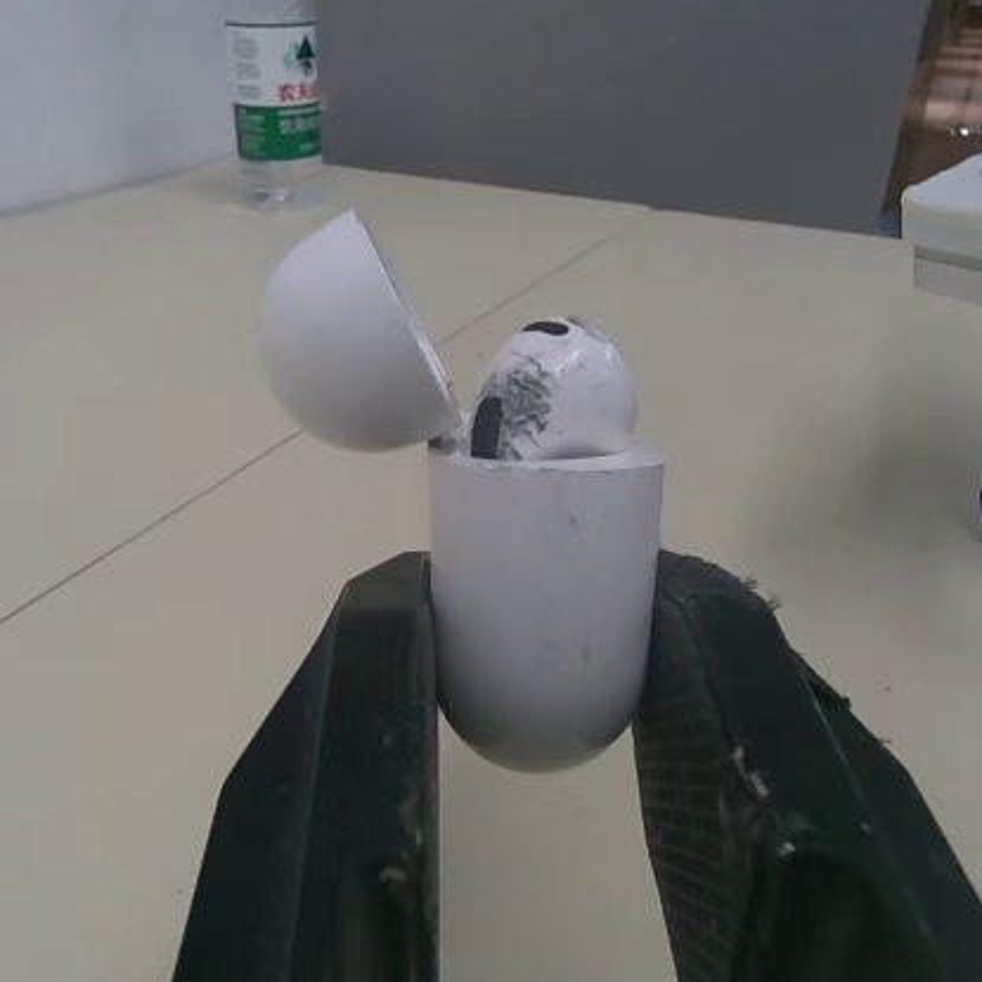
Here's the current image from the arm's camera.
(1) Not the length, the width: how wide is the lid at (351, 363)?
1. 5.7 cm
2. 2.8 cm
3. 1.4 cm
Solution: 3.
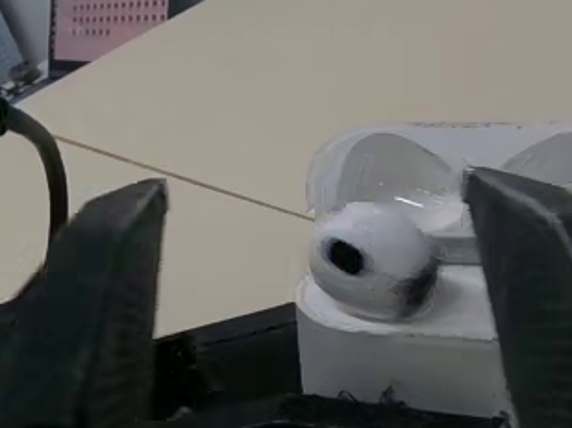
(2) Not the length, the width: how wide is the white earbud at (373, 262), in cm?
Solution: 1.7 cm
